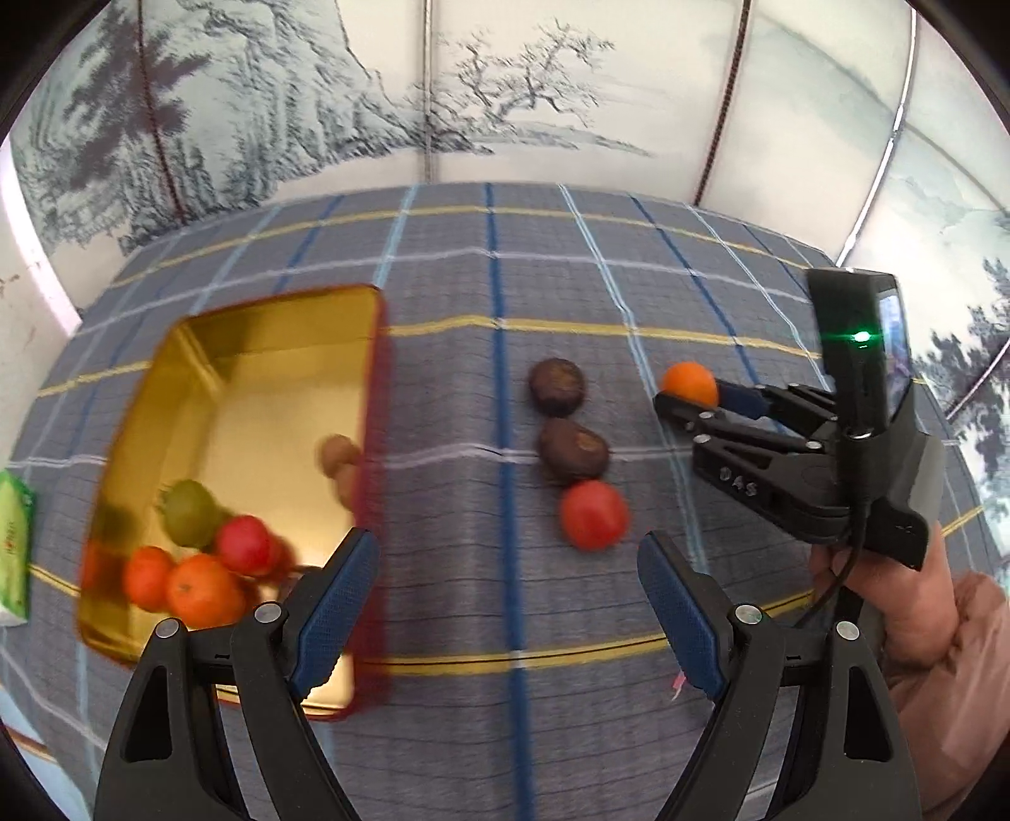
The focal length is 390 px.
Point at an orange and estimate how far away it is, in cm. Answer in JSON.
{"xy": [689, 380], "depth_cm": 21.5}
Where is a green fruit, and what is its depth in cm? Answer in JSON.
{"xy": [190, 514], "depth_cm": 15.0}
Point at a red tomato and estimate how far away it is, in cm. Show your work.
Location: (594, 511)
Endpoints: (561, 526), (625, 503)
Size in pixels = sqrt((625 - 561)**2 + (526 - 503)**2) = 68 px
Real size ~ 3.2 cm
Depth = focal length * real size / size in pixels = 390 * 3.2 / 68 = 18.4 cm
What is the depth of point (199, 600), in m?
0.124
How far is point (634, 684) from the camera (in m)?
0.148
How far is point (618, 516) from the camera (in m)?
0.170
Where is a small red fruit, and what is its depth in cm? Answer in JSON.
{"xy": [247, 548], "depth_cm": 14.8}
